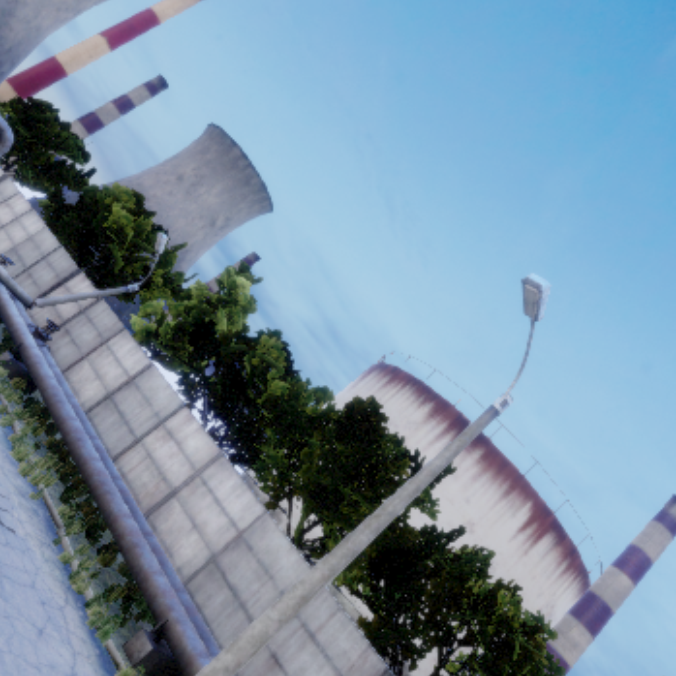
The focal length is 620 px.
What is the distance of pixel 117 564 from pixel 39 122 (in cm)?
3989

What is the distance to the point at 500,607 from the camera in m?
16.5

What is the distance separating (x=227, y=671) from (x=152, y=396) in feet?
45.2

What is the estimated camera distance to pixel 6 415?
17.9 meters

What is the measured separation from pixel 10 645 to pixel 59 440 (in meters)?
10.6

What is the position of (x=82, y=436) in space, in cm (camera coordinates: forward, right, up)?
(1859, -703, -275)

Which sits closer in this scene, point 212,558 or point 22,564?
point 22,564

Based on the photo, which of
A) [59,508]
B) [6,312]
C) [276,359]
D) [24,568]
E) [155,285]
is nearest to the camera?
[24,568]

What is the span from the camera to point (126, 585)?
50.8 ft

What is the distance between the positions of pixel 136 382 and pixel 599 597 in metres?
62.7

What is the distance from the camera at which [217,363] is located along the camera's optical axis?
1167 inches

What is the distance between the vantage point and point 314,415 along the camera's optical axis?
830 inches

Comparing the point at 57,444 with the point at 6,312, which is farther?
the point at 6,312

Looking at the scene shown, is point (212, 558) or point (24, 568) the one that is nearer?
point (24, 568)

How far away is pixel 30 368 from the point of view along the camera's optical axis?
21429mm

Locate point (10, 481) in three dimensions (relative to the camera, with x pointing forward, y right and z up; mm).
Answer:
(15439, -7385, -3270)

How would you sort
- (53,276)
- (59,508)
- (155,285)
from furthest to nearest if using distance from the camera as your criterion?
1. (155,285)
2. (53,276)
3. (59,508)

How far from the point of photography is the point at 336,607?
617 inches

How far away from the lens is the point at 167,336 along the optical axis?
3367 cm

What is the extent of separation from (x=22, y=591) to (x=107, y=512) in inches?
175

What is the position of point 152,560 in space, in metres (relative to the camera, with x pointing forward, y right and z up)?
(15.12, -4.16, -5.12)

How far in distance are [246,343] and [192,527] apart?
35.2 feet

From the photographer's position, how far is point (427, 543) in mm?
19203
